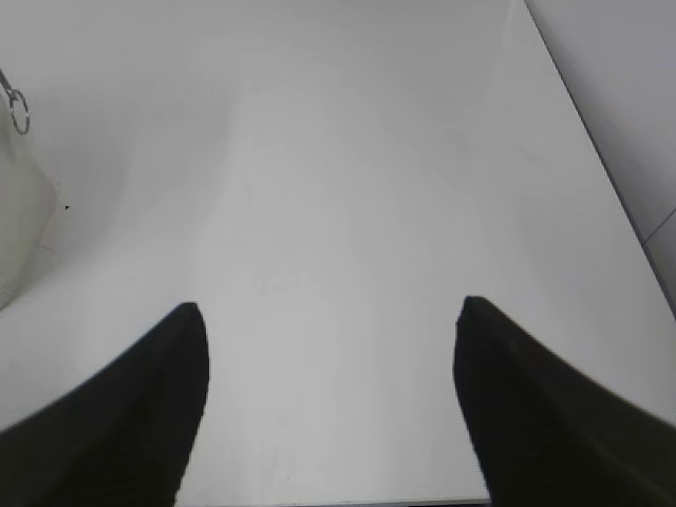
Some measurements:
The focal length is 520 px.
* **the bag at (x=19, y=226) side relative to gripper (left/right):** left
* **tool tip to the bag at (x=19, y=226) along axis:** 10.0 inches
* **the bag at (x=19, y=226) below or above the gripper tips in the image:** above
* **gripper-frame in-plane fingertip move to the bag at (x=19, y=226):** 8.8 inches left, 3.1 inches down
